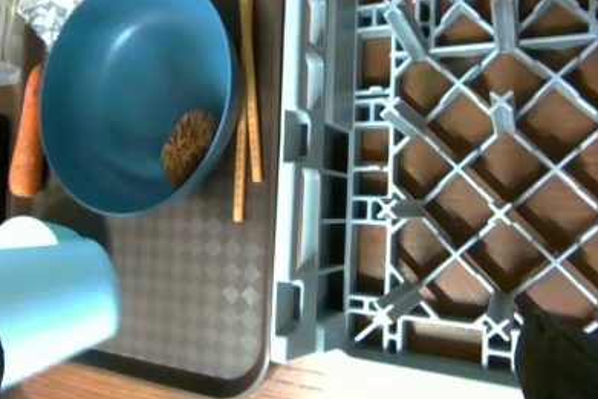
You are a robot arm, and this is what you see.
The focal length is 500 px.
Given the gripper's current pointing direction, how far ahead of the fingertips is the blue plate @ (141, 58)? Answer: 38.1 cm.
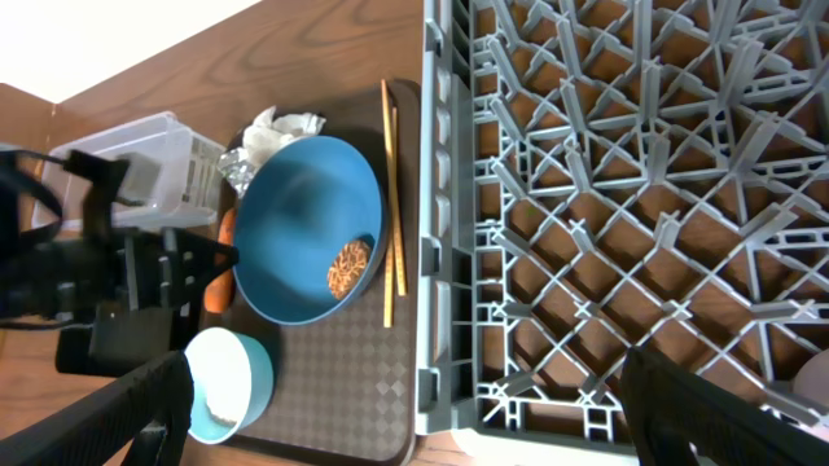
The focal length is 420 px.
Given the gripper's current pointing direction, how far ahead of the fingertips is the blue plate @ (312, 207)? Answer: 39.2 cm.
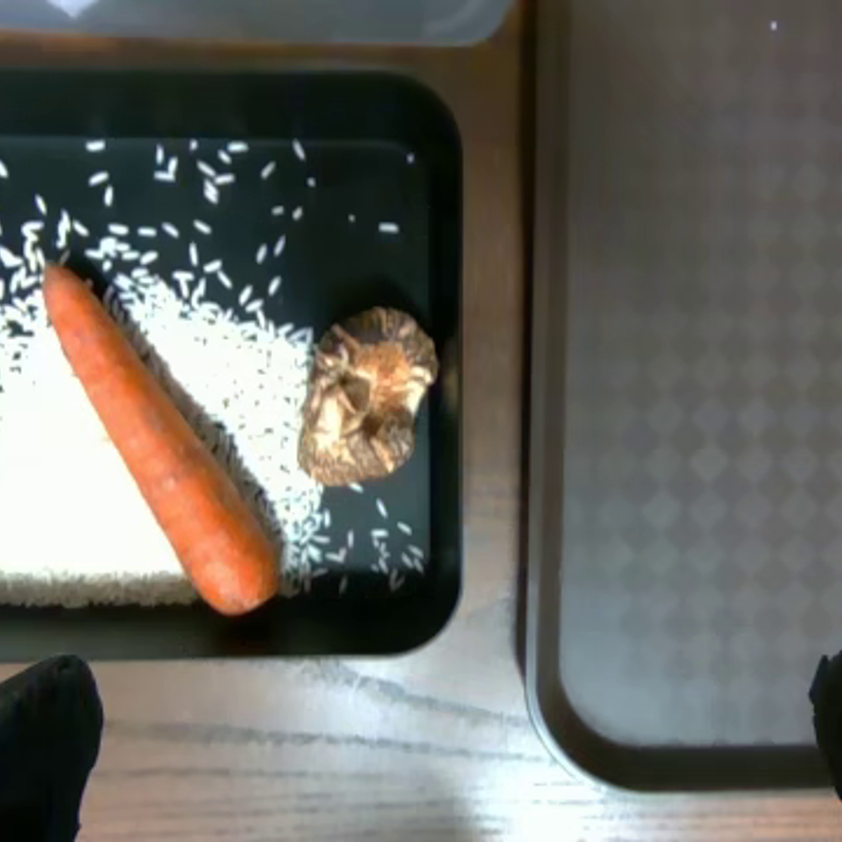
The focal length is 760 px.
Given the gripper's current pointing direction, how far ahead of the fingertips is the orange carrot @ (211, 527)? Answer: 14.0 cm.
